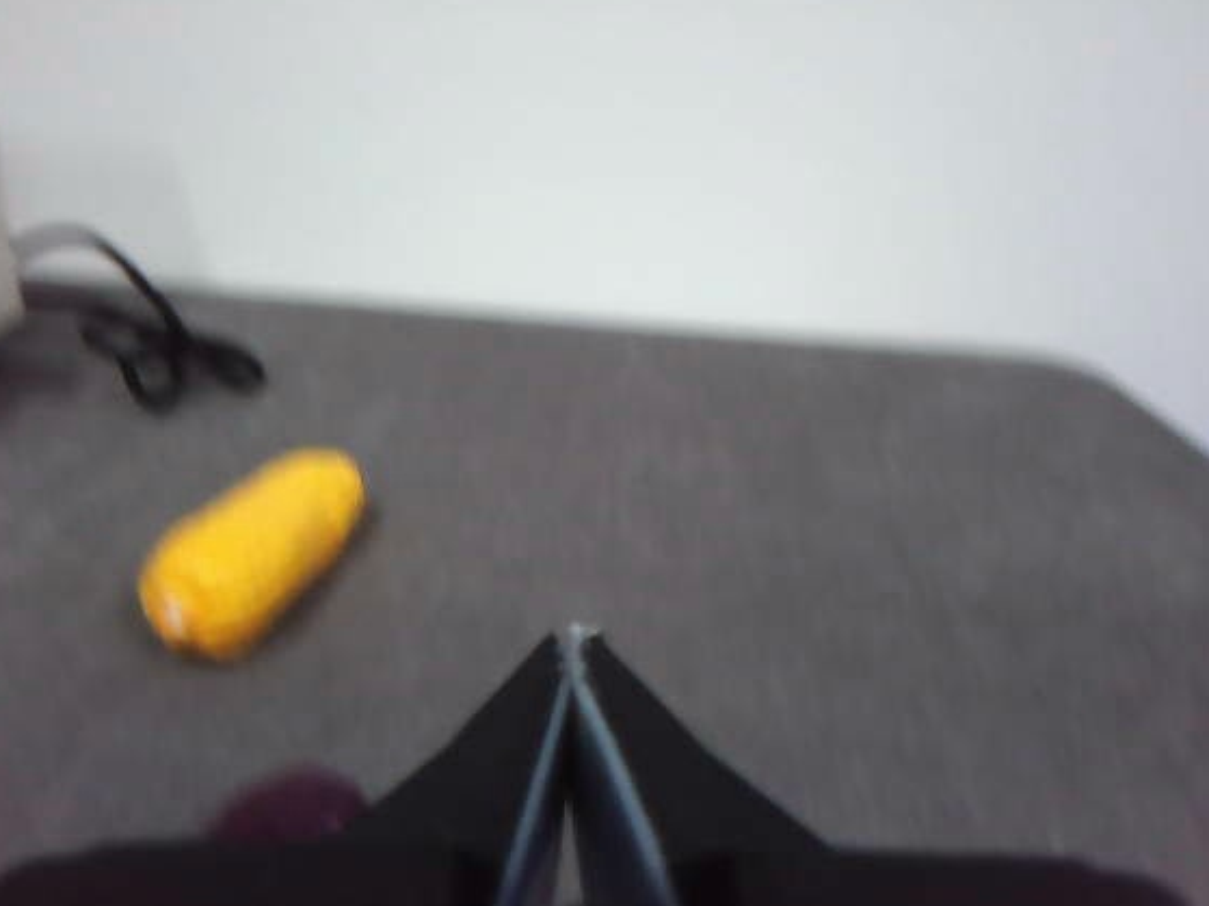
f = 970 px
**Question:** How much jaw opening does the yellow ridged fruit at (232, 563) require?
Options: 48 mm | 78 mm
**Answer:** 48 mm

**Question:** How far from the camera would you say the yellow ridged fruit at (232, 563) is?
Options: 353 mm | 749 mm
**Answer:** 353 mm

